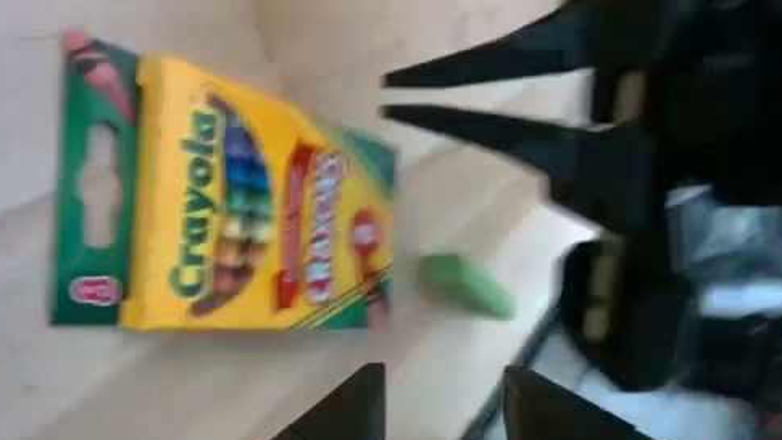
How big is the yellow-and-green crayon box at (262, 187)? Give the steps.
True size ≈ 7.0 cm
Endpoints: (254, 328), (268, 95)
Apparent size = √((268 − 254)² + (328 − 95)²) = 233 px
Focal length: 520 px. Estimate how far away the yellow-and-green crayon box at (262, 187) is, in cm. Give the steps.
Depth = focal length × true size ÷ apparent size = 520 × 7.0 ÷ 233 = 15.6 cm
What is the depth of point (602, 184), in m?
0.149
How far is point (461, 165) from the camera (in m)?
0.257
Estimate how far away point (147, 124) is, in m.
0.133
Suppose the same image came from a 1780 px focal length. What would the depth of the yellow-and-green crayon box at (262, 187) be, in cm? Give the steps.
Depth = focal length × true size ÷ apparent size = 1780 × 7.0 ÷ 233 = 53.5 cm
